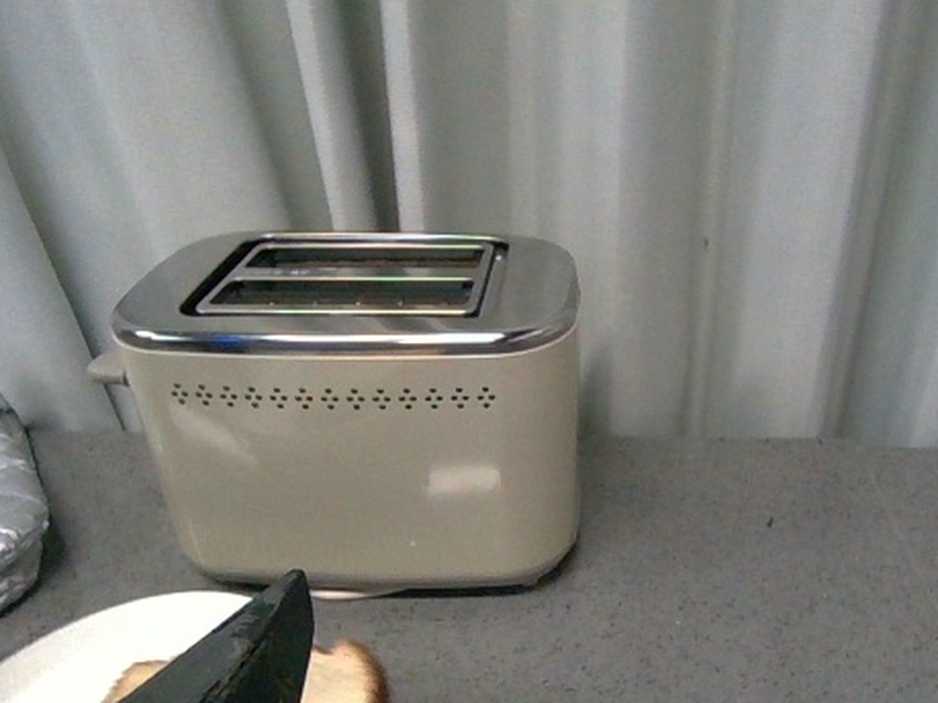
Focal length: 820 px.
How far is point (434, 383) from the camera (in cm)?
41.2
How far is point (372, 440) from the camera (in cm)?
43.0
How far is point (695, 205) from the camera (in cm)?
60.9
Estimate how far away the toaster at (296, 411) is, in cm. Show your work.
Real size: about 23.6 cm
Opposite edges: (139, 411), (577, 411)
Apparent size = 577 - 139 = 438 px
Distance from the camera = focal length * real size / apparent size = 820 * 23.6 / 438 = 44.2 cm
